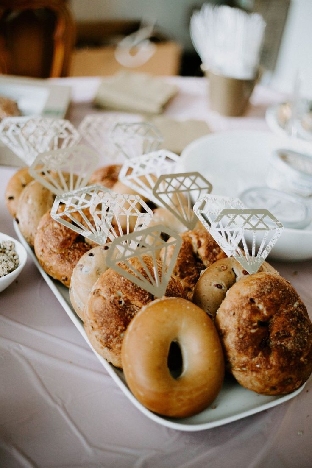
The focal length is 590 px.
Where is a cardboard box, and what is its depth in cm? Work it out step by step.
Location: (112, 66)
Edges: (72, 63), (179, 59)
Size in pixels = sqrt((179 - 72)**2 + (63 - 59)**2) = 107 px
Physical size ~ 39.7 cm
Distance from the camera = focal length * physical size / size in pixels = 590 * 39.7 / 107 = 218.9 cm
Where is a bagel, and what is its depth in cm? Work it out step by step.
Location: (156, 356)
Edges: (161, 299), (185, 416)
Size in pixels = sqrt((185 - 161)**2 + (416 - 299)**2) = 119 px
Physical size ~ 10.3 cm
Distance from the camera = focal length * physical size / size in pixels = 590 * 10.3 / 119 = 51.1 cm
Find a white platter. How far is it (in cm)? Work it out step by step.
Location: (208, 418)
Edges: (14, 226), (240, 418)
Size in pixels = sqrt((240 - 14)**2 + (418 - 226)**2) = 297 px
Physical size ~ 26.6 cm
Distance from the camera = focal length * physical size / size in pixels = 590 * 26.6 / 297 = 52.8 cm
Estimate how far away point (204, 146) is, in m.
0.930
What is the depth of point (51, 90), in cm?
105.5
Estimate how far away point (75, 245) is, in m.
0.640
